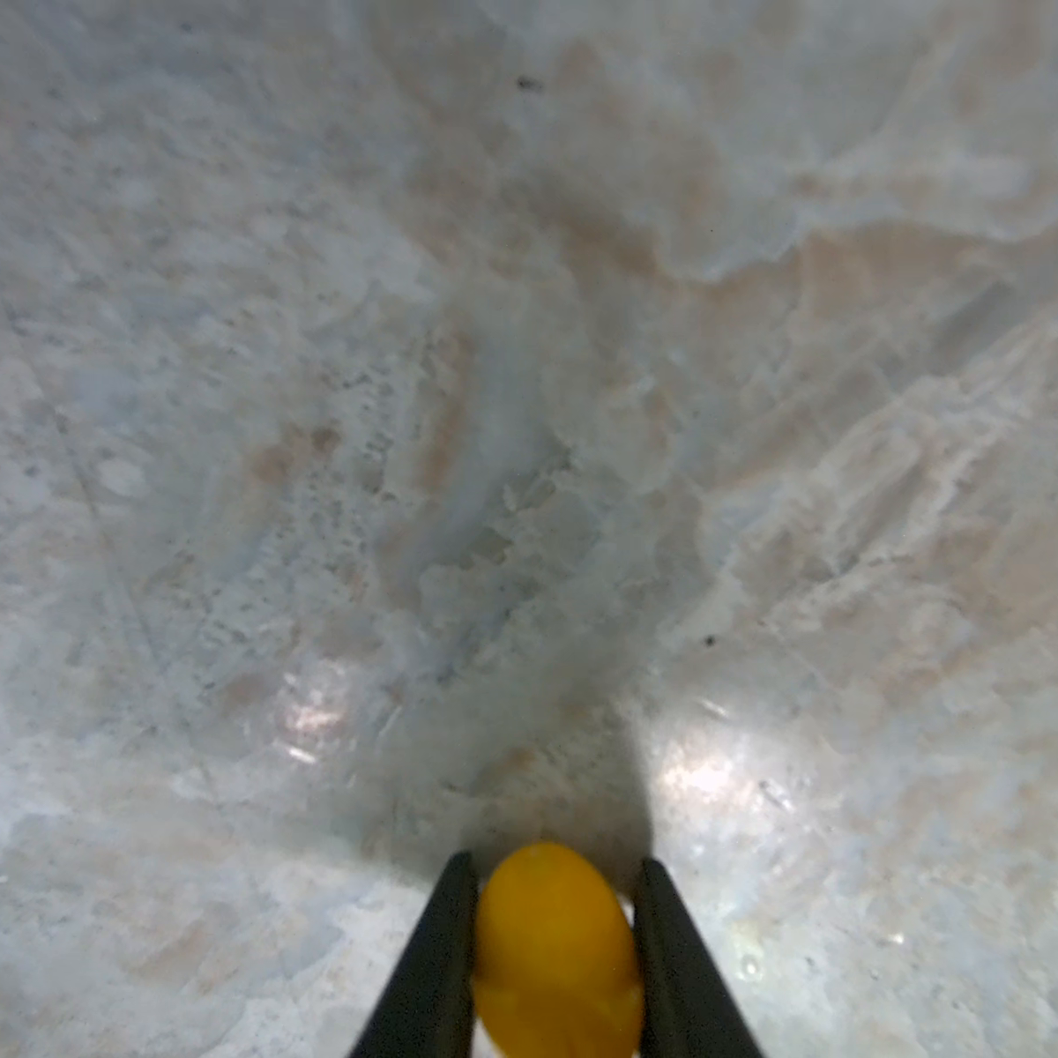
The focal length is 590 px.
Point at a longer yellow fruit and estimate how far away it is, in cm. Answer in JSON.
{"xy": [556, 979], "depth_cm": 7.4}
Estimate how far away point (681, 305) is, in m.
0.071
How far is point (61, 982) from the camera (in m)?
0.102
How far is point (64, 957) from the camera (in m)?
0.100
